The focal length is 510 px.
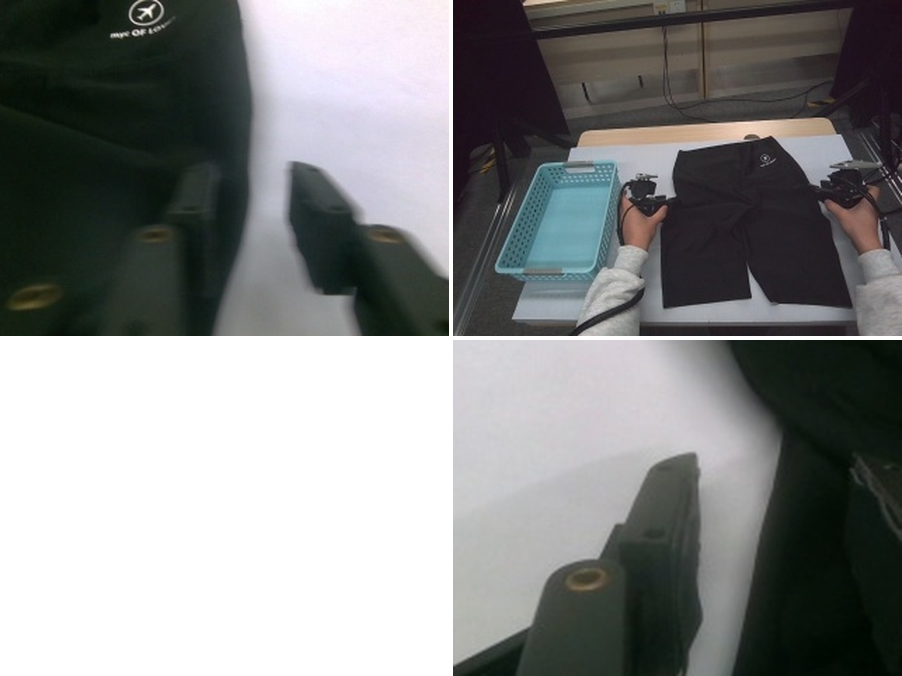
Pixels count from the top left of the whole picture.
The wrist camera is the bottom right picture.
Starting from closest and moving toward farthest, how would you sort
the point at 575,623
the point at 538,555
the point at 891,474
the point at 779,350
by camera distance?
the point at 575,623 → the point at 891,474 → the point at 538,555 → the point at 779,350

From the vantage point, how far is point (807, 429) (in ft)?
0.372

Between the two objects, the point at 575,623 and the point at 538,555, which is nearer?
the point at 575,623

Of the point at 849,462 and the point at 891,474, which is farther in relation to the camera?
the point at 849,462

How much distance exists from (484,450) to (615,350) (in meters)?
0.042

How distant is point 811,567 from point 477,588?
6.5 cm

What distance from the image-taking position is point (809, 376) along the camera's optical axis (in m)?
0.128

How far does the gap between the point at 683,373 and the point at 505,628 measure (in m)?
0.073

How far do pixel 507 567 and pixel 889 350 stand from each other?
115 mm

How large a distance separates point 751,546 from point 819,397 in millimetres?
49

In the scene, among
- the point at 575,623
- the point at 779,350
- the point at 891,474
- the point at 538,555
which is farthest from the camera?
the point at 779,350

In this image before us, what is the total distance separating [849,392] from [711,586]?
6.9 cm

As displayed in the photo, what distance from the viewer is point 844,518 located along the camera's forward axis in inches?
3.95

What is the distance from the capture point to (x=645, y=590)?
0.247ft

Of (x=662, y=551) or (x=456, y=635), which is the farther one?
(x=456, y=635)

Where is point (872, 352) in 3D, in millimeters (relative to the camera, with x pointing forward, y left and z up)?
(138, -56, 45)

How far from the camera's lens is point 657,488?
8.9cm

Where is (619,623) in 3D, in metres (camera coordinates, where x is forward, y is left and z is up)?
(0.064, 0.007, -0.014)

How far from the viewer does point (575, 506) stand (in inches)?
4.46

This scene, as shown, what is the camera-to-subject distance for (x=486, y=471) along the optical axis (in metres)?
0.112

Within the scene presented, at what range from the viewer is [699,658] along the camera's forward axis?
91mm

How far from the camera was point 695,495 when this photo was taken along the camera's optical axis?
0.092m

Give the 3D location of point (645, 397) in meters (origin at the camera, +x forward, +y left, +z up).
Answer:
(0.127, 0.008, 0.028)
